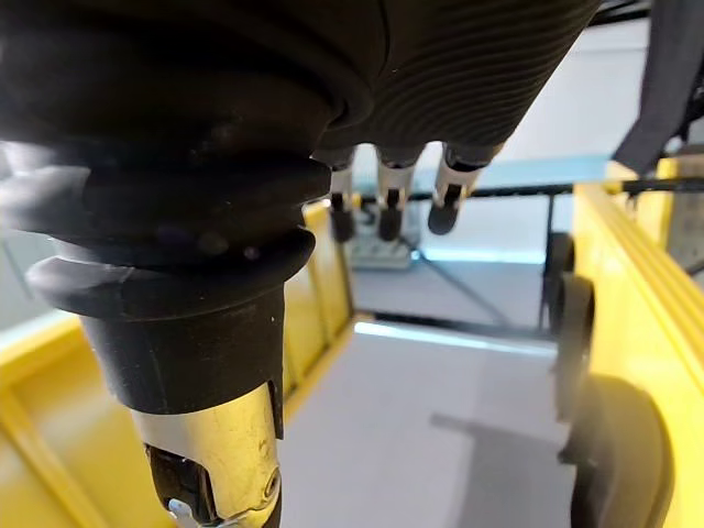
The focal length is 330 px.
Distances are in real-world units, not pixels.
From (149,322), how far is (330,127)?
0.182ft

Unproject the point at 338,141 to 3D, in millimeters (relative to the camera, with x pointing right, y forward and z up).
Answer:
(-1, 92, 37)

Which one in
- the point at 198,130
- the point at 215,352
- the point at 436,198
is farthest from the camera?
the point at 436,198

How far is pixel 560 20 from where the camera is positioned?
6.3cm

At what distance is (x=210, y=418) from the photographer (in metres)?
0.078

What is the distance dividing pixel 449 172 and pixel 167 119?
0.394 feet

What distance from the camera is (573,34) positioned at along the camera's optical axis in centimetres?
6.7

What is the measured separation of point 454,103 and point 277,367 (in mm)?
80

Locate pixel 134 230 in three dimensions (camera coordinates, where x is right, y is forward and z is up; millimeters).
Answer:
(-33, 53, 7)

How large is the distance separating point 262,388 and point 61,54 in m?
0.072

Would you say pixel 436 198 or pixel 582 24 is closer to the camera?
pixel 582 24

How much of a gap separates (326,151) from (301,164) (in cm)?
4.7

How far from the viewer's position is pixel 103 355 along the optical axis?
0.069 meters

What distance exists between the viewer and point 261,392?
8.4 centimetres

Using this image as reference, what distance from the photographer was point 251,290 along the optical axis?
64 millimetres

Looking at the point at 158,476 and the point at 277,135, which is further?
the point at 158,476

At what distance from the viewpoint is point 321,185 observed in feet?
0.227

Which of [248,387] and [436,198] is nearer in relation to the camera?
[248,387]

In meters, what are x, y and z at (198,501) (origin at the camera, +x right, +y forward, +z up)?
(-0.037, 0.085, -0.058)

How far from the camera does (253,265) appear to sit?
6.4 cm

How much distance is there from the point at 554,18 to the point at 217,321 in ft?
0.294

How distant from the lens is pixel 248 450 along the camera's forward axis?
0.087 meters

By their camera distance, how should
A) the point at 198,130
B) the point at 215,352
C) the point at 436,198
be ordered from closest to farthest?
the point at 198,130, the point at 215,352, the point at 436,198
